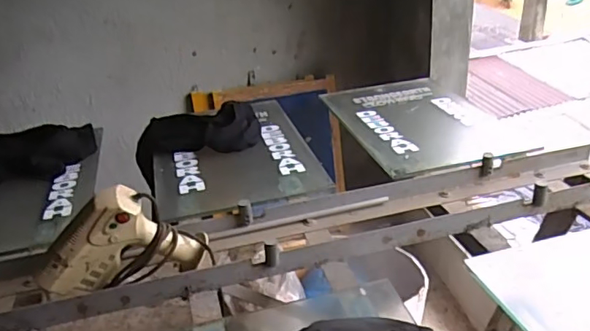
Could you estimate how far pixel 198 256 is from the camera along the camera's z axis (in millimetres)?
1024

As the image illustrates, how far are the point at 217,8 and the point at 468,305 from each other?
67.58 inches

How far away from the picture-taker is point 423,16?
213.7 cm

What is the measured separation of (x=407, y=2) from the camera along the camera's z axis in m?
2.317

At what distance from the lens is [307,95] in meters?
2.632

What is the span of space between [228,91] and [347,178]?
76.3cm

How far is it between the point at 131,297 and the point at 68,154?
0.704m

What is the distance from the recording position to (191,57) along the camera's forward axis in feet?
8.393

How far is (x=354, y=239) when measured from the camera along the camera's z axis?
103.0 cm

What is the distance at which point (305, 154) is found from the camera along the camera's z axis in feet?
4.772

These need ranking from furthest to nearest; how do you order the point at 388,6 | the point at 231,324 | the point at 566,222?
the point at 388,6
the point at 566,222
the point at 231,324

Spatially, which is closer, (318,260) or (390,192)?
(318,260)

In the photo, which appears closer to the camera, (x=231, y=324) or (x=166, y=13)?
(x=231, y=324)

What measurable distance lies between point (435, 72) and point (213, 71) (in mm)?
1070

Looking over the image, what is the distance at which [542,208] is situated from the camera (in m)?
1.090

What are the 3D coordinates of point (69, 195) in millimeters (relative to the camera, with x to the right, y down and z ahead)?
(-592, 78, 1388)

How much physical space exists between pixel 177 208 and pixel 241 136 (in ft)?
1.111

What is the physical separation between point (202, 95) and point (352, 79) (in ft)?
2.428

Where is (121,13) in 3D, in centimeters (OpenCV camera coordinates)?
(-80.7, -70.9, 245.8)

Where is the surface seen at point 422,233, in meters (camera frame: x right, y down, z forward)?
(0.253, 0.135, 1.046)

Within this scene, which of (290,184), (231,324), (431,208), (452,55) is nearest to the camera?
(231,324)

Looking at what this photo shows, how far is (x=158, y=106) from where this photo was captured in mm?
2619
